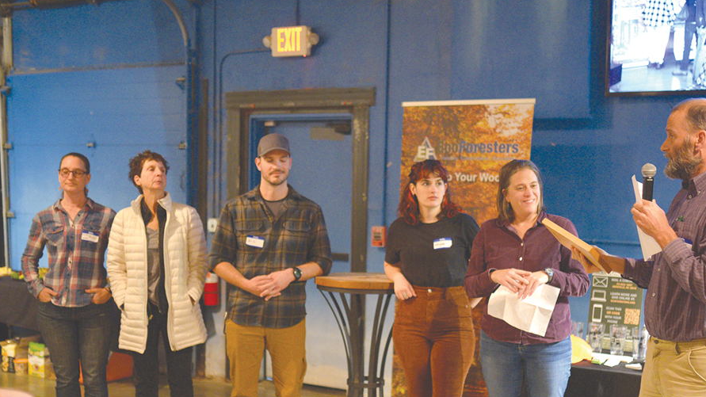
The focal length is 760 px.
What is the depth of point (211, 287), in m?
6.305
